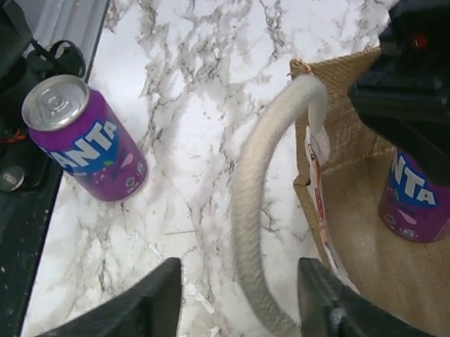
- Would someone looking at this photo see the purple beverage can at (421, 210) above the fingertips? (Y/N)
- Y.
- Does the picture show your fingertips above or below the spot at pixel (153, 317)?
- Above.
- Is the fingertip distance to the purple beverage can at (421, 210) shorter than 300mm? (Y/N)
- Y.
